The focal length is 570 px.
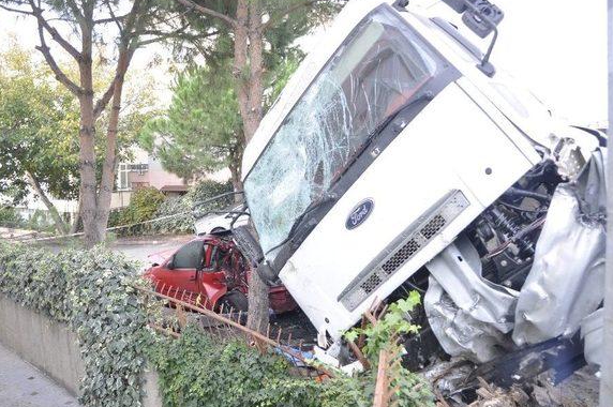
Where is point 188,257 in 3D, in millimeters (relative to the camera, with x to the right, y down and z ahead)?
(-1865, 851, 9046)

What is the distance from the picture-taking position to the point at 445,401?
3496 mm

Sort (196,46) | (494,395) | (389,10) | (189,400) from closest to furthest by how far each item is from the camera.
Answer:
(494,395)
(389,10)
(189,400)
(196,46)

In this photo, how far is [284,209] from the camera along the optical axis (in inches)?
164

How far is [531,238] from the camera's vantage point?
3584 millimetres

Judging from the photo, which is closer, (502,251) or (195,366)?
(502,251)

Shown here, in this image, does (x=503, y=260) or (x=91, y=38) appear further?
(x=91, y=38)

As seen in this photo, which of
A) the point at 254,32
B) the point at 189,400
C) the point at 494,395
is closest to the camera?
the point at 494,395

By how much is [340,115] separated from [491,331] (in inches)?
67.1

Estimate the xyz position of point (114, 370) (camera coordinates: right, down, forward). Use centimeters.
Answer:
(-179, 155, 535)

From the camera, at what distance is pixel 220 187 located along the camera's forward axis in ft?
67.0

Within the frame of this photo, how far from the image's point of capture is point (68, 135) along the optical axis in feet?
59.3

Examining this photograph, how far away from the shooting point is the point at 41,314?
727cm

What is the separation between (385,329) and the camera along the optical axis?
300cm

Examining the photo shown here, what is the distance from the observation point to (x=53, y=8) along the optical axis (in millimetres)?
7852

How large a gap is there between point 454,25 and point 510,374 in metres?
2.51

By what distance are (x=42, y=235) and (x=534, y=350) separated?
34.7 feet

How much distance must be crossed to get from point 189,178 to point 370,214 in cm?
1565

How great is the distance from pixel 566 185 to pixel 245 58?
13.6 ft

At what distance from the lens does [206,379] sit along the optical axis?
4413 mm

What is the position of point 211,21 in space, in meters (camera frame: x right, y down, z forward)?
(-1.28, -2.45, 7.69)

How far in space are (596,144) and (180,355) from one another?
11.5 ft
